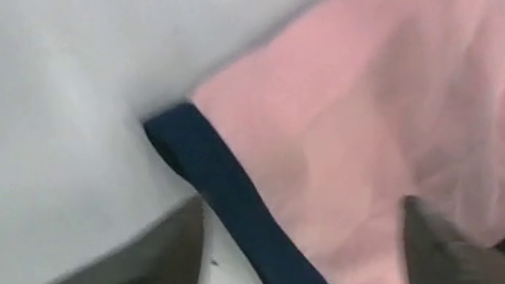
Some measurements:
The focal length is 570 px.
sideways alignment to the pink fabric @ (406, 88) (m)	right by 0.04
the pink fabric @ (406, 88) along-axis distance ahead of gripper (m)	0.09
